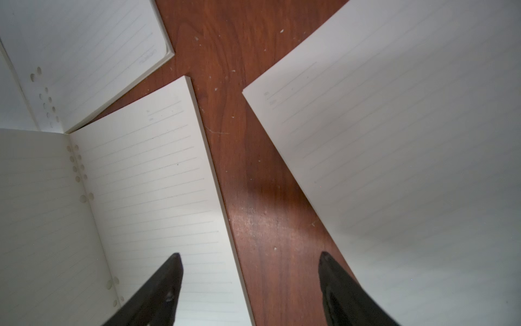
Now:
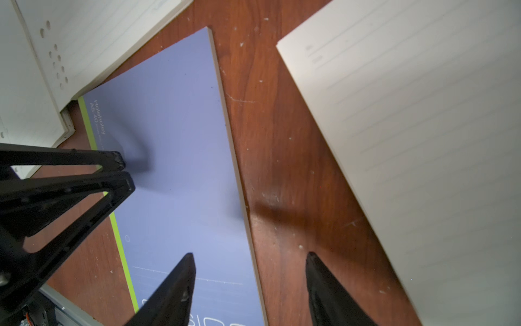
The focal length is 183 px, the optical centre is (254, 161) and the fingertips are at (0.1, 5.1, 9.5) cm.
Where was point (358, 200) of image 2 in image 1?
[311, 204]
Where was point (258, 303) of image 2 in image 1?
[244, 303]
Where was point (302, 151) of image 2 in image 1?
[269, 170]
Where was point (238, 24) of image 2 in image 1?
[212, 74]
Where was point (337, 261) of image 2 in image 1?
[304, 257]
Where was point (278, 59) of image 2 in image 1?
[244, 101]
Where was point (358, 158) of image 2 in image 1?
[308, 173]
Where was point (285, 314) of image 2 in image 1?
[269, 311]
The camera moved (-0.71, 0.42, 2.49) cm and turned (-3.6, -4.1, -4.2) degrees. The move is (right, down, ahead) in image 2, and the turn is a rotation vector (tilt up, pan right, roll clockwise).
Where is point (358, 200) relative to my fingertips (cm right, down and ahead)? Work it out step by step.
Match in image 1: (311, 204)
Lens distortion: small
With the camera's turn undone = (311, 204) rotated by (3.6, 4.1, 4.2) degrees = (322, 197)
Parallax in x = 322 - 358 = -36 px
Pixels from centre = 322 - 254 = 68 px
Depth = (focal length * move right - pixels from centre * move ahead) / parallax = (183 * (-0.71) - 68 * 2.49) / (-36) = (-129.93 - 169.32) / (-36) = -299.25 / (-36) = 8.3 cm
Right of the camera = (x - centre x) * depth / focal length = (358 - 254) * 8.3 / 183 = 4.7 cm
Down from the camera = (y - centre y) * depth / focal length = (200 - 161) * 8.3 / 183 = 1.8 cm
Offset = (right, down, depth) - fingertips = (4.7, 1.8, 8.3) - (0.1, 5.1, 9.5) = (4.6, -3.3, -1.2) cm
Between the fingers? no
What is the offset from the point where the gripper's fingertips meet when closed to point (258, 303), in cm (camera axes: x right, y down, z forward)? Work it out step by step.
Match in image 1: (244, 303)
Lens distortion: small
With the camera's turn undone = (244, 303) rotated by (3.6, 4.1, 4.2) degrees = (248, 284)
Parallax in y = 284 - 303 = -19 px
Pixels from centre = 284 - 161 = 123 px
Depth = (focal length * move down - pixels from centre * move ahead) / parallax = (183 * 0.42 - 123 * 2.49) / (-19) = (76.86 - 306.27) / (-19) = -229.41 / (-19) = 12.1 cm
Right of the camera: about 0.3 cm
Down from the camera: about 8.8 cm
Offset = (right, down, depth) - fingertips = (0.3, 8.8, 12.1) - (0.1, 5.1, 9.5) = (0.2, 3.7, 2.6) cm
Between the fingers? no
